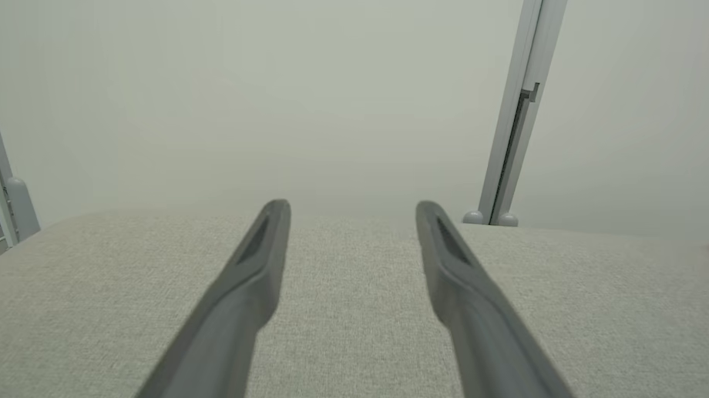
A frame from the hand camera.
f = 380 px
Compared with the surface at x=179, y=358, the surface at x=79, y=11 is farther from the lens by 0.581 meters.
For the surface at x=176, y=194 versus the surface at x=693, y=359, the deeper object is the surface at x=176, y=194.
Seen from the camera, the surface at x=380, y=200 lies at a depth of 0.774 meters.
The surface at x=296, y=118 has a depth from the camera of 0.708 meters.
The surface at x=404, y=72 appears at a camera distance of 0.659 meters.
